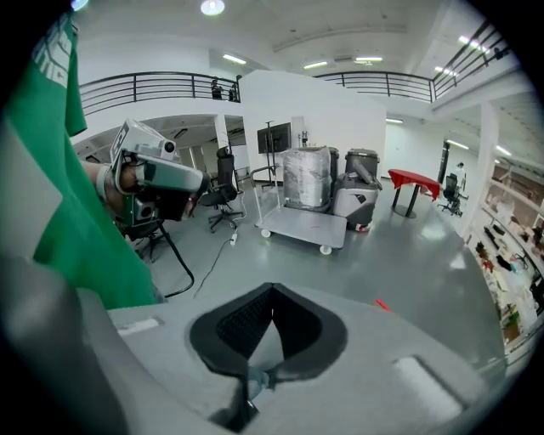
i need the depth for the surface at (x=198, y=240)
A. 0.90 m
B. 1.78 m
B
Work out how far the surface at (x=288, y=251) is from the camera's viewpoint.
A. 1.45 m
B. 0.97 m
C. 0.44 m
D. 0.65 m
A
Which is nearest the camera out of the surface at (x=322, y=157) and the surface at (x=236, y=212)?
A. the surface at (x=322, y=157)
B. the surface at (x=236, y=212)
A
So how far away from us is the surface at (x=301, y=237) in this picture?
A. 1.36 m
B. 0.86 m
A
